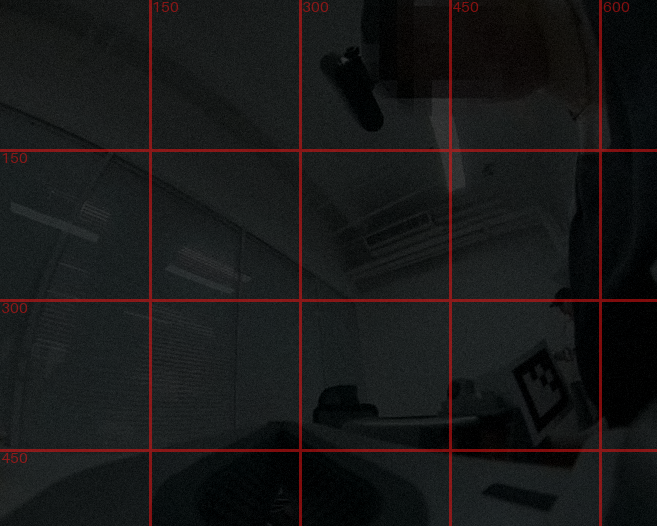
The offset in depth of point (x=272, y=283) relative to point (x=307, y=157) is -1.8ft.
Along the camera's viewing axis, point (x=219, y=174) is 5.8ft out.
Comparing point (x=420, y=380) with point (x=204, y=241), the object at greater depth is point (x=420, y=380).
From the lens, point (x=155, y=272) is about 3.3ft away.
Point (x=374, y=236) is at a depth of 9.9ft.
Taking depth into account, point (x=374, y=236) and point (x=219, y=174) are 6.5ft apart.
